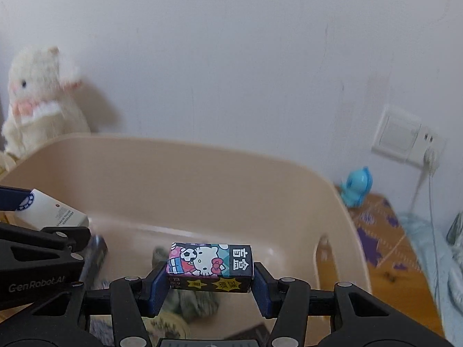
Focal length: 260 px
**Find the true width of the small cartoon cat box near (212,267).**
The small cartoon cat box near (212,267): about 2.5 centimetres.

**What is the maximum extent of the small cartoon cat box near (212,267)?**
close to 4.5 centimetres

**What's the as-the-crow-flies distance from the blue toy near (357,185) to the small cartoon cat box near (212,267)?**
About 34.3 centimetres, straight-line.

